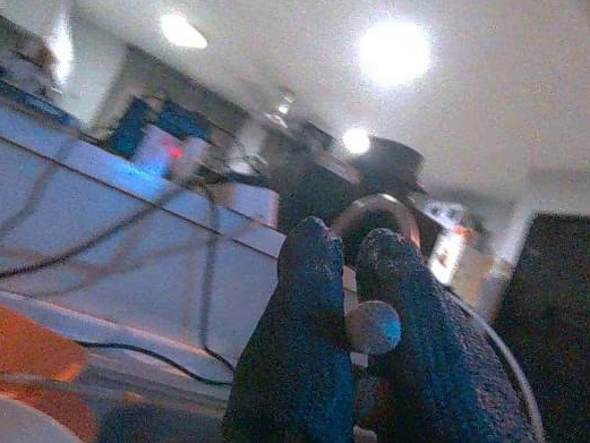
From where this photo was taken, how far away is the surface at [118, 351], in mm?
568
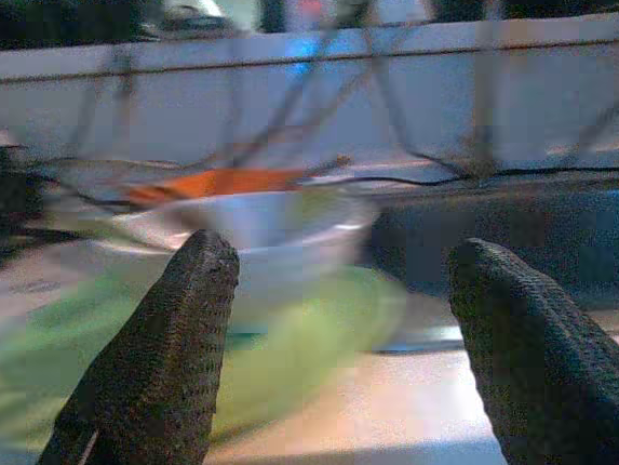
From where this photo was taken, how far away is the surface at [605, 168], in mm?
680
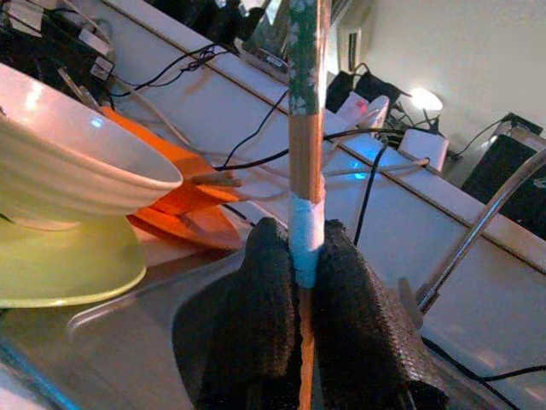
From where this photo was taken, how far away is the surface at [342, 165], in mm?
554
